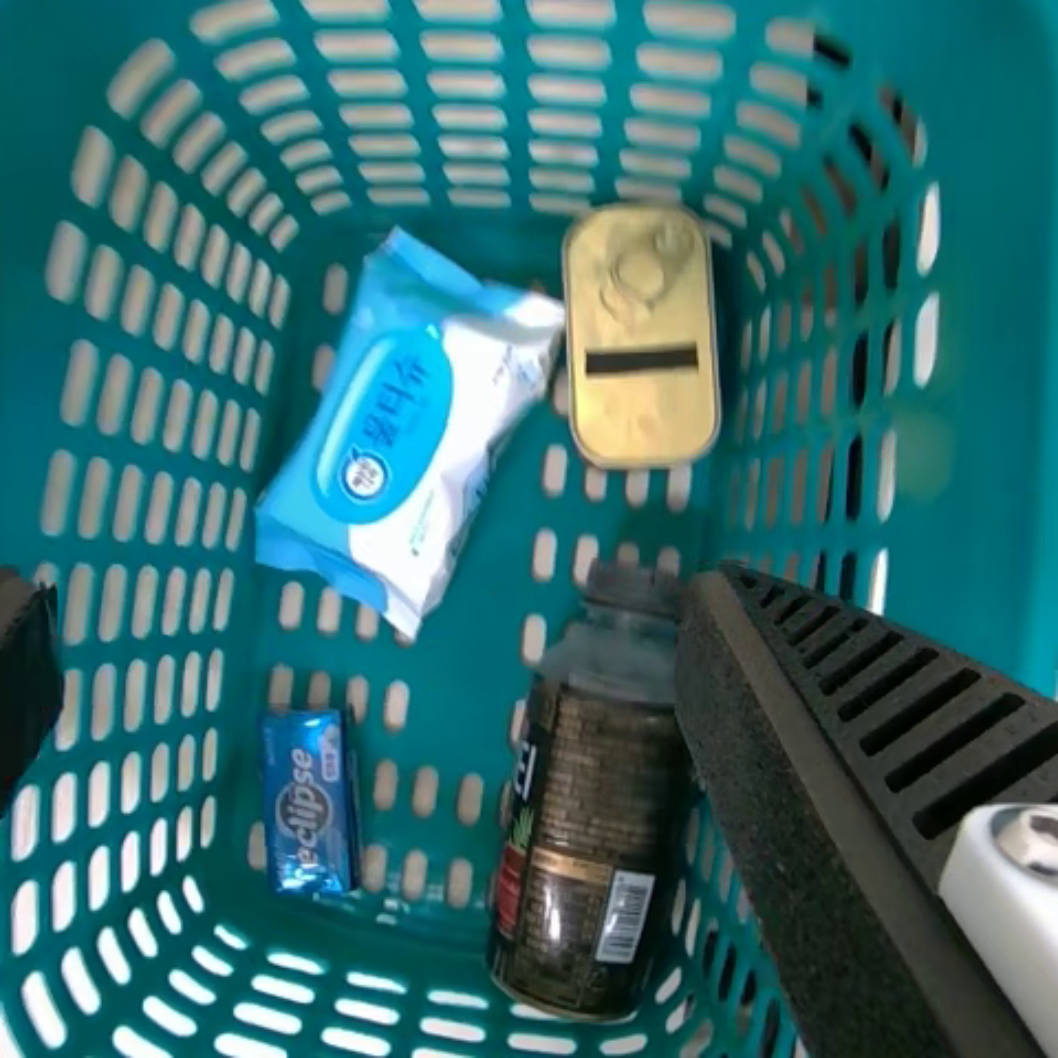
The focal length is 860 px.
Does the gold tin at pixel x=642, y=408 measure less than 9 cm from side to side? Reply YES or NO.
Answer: YES
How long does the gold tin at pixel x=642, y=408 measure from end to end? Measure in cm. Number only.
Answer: 10.3
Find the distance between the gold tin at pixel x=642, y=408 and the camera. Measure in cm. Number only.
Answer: 32.6
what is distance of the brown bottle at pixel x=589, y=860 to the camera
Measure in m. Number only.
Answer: 0.301
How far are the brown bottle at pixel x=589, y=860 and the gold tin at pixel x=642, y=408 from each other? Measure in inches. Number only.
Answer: 6.5
